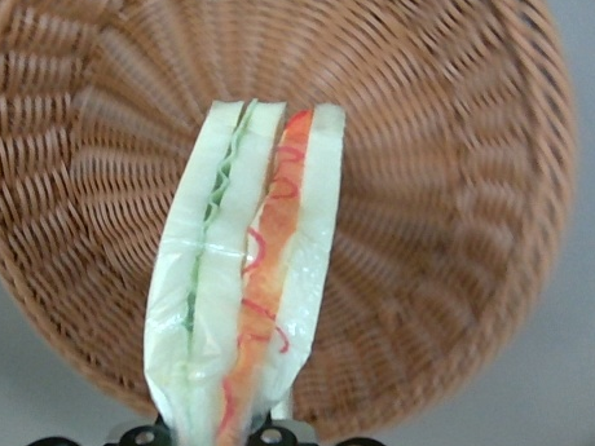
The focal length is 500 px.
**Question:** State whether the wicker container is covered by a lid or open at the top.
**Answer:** The wicker container is open at the top.

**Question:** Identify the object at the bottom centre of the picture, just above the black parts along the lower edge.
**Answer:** It is a sandwich in clear wrapping.

**Question:** does the spot at pixel 120,375 sit closer to the lens than the sandwich at pixel 245,295 does
**Answer:** No

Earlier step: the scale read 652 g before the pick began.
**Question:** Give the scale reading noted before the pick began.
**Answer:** 652 g

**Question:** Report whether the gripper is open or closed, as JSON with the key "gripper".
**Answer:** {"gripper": "closed"}

**Question:** How far from the sandwich at pixel 245,295 is the spot at pixel 120,375?
**Answer:** Roughly 18.3 centimetres.

